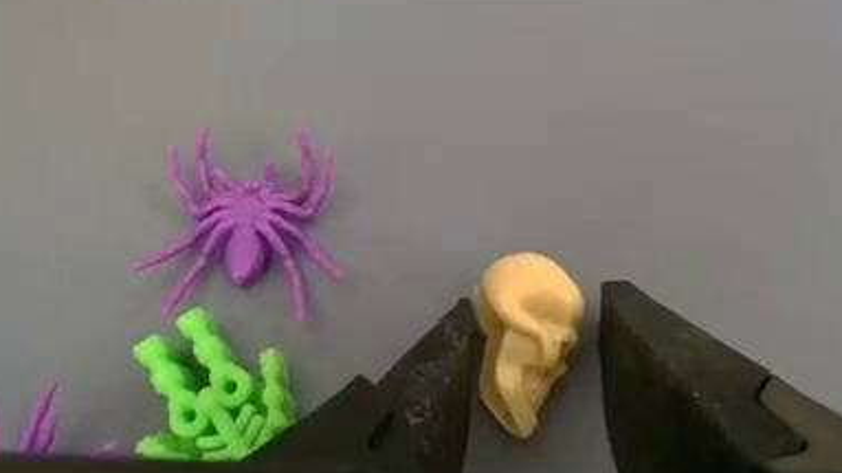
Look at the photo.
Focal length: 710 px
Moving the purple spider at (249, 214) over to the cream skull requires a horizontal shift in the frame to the right.
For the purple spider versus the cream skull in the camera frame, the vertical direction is up.
